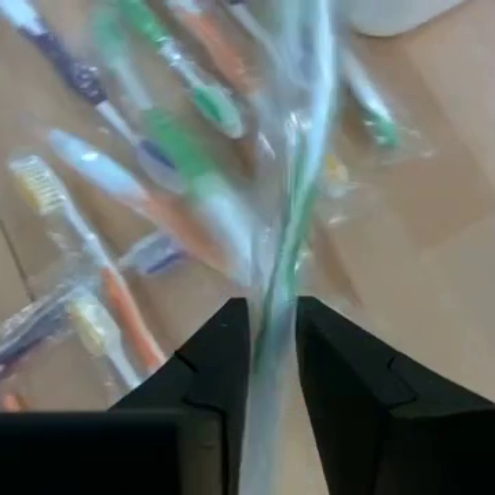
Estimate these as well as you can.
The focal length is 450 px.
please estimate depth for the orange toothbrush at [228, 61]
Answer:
8.5 in
